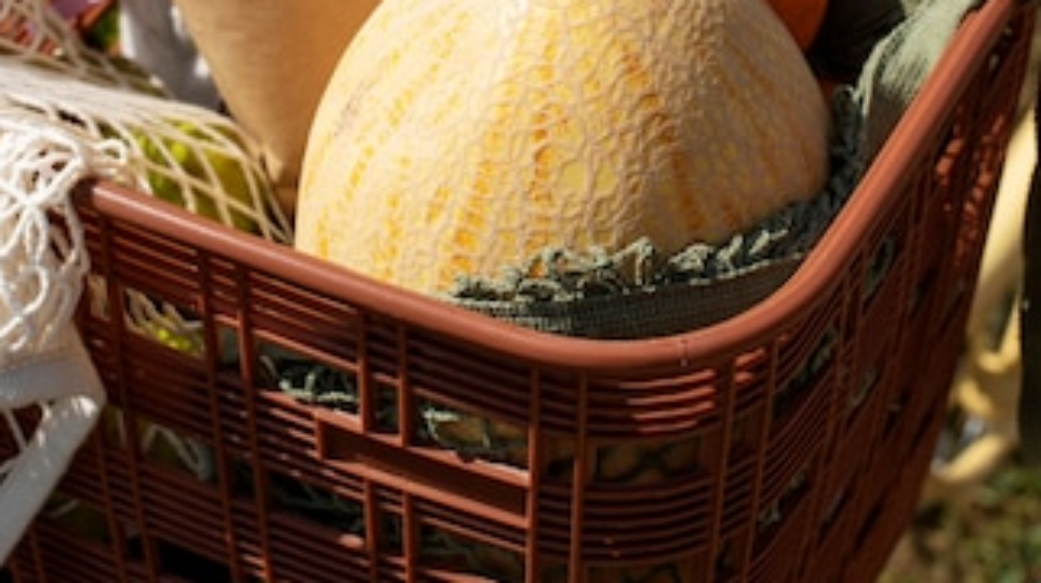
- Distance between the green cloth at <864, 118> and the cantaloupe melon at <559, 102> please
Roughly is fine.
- Roughly 129mm.
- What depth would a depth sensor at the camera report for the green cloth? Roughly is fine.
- Roughly 1113mm.
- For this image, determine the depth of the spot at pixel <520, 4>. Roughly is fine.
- Roughly 1043mm.
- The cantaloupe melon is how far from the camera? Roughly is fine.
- Roughly 1030mm.
